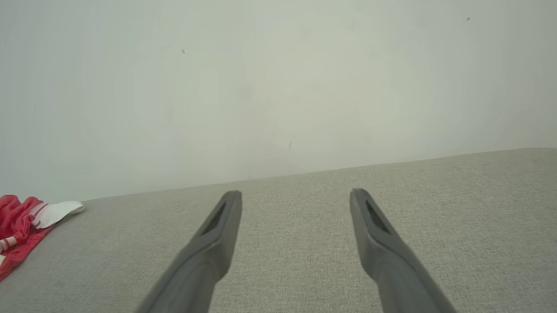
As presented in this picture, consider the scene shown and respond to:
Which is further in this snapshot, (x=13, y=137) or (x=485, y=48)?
(x=13, y=137)

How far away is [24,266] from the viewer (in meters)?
0.388

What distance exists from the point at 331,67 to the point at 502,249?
454 millimetres

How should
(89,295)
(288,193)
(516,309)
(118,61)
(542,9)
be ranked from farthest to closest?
(118,61) → (542,9) → (288,193) → (89,295) → (516,309)

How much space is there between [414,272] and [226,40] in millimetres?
616

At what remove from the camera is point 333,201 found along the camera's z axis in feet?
1.171

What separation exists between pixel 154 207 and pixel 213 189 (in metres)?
0.101

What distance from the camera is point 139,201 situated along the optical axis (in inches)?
20.34

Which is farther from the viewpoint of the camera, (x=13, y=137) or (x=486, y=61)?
(x=13, y=137)

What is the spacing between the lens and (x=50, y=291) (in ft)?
1.048

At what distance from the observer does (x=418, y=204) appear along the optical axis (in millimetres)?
306

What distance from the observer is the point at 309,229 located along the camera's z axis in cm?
30.9

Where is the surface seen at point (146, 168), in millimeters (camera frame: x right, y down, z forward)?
(-348, 36, 756)

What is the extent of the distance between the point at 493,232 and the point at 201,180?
644 mm

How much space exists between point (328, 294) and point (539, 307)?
160 millimetres

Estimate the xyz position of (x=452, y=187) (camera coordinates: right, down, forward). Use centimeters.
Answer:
(22.5, 3.9, 32.8)

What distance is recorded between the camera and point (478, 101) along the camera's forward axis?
0.527 meters

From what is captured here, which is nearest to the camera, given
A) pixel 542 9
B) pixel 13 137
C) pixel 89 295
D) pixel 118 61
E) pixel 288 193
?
pixel 89 295

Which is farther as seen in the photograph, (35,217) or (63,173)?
(63,173)

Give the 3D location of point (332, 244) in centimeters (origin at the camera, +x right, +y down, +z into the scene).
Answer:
(5.8, 9.4, 27.7)

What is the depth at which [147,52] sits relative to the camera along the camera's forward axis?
650 mm

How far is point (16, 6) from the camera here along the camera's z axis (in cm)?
68.3
